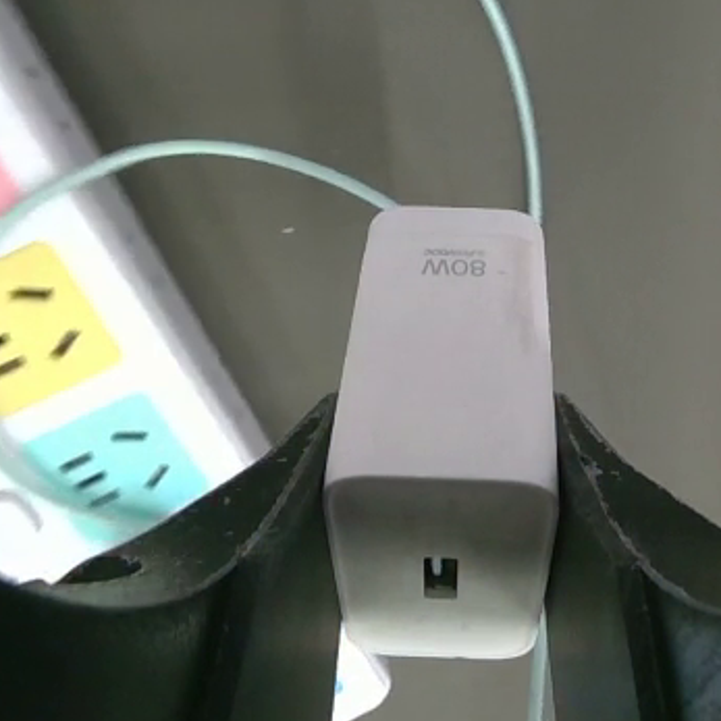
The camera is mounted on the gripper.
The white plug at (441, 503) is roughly 3cm across.
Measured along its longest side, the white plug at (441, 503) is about 7cm.
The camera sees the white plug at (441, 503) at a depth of 11cm.
